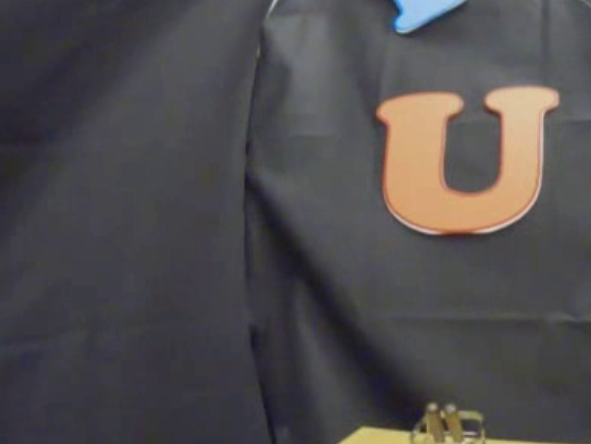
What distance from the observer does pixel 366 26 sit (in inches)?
38.47

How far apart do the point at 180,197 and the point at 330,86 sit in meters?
0.356

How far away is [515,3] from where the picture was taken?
830 millimetres

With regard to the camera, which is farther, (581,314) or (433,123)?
(433,123)

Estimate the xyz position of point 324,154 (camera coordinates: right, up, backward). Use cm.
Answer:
(4.4, 13.9, -91.0)

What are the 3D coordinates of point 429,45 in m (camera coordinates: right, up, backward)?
(0.208, 0.403, -0.902)

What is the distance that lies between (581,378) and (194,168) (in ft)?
2.554

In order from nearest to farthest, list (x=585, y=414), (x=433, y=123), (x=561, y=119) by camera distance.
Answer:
1. (x=585, y=414)
2. (x=561, y=119)
3. (x=433, y=123)

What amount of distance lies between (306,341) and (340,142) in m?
0.410

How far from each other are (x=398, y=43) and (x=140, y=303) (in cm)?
69.7

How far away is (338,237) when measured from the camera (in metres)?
0.866

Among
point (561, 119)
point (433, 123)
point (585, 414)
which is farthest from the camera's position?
point (433, 123)

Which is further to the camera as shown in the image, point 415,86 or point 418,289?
point 415,86

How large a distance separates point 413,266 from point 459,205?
0.140 metres

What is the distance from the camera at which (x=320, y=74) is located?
3.113 feet

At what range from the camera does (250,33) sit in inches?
38.54

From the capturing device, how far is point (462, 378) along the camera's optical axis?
73.2cm

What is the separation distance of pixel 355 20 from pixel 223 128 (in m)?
0.364

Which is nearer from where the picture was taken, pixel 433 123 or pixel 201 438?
pixel 201 438

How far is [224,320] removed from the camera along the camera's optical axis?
0.865 metres

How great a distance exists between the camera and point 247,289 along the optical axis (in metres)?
0.911

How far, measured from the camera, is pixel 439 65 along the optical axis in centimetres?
88.1

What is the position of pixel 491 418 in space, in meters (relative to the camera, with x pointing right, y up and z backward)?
(0.307, -0.366, -0.694)
